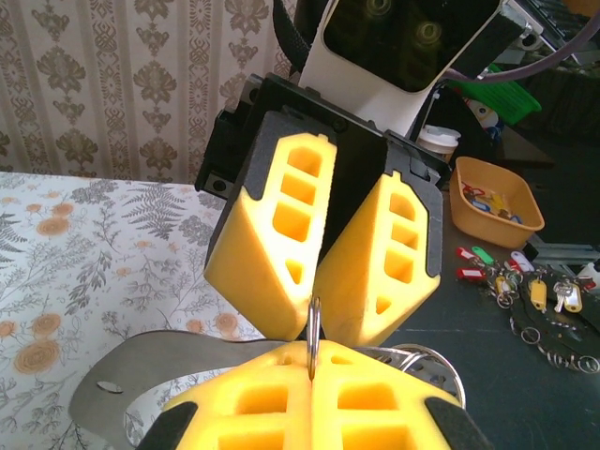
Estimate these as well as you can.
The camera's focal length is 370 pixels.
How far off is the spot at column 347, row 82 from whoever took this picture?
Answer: The depth is 13.9 cm.
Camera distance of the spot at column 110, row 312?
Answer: 44.2 cm from the camera.
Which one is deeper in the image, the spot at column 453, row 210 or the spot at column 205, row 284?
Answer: That's the spot at column 453, row 210.
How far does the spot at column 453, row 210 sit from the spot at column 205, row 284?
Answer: Roughly 51.4 cm.
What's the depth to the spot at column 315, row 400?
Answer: Close to 6.4 cm.
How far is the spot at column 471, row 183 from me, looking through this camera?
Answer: Roughly 87.1 cm from the viewpoint.
